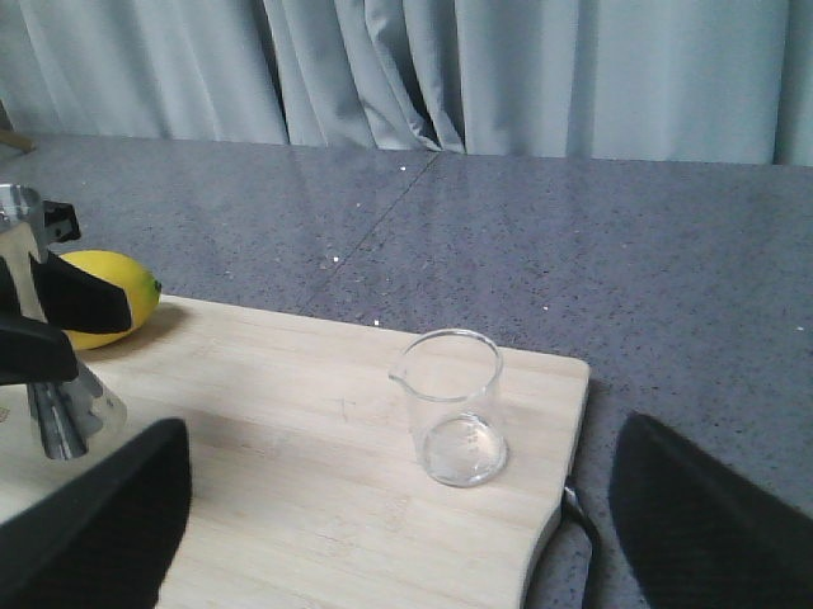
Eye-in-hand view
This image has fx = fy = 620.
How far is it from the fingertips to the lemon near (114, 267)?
The lemon near (114, 267) lies roughly 13.7 inches from the fingertips.
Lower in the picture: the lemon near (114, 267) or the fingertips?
In the picture, the fingertips appear lower than the lemon near (114, 267).
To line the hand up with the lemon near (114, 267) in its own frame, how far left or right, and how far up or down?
Aligning the claw with the lemon near (114, 267) in the end effector's frame takes 7.4 inches to the left and 2.2 inches down.
